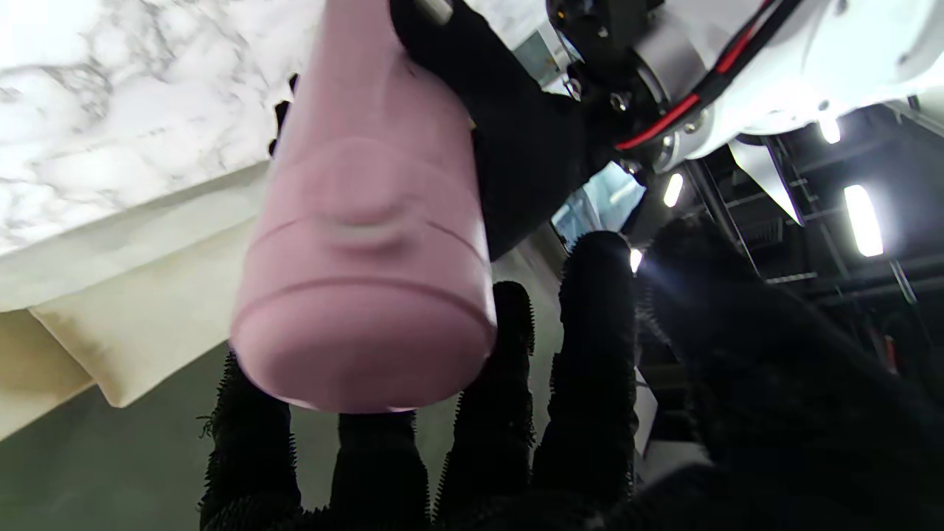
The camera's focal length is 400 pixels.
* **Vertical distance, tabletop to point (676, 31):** 6.2 inches
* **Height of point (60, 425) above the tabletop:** 5.6 inches
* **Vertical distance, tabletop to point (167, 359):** 5.6 inches
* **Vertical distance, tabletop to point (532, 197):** 7.2 inches
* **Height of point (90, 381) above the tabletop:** 4.6 inches
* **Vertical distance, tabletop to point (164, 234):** 0.0 inches
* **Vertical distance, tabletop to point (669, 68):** 6.7 inches
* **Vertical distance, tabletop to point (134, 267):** 0.8 inches
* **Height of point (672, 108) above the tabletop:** 7.3 inches
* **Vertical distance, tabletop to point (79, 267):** 0.0 inches
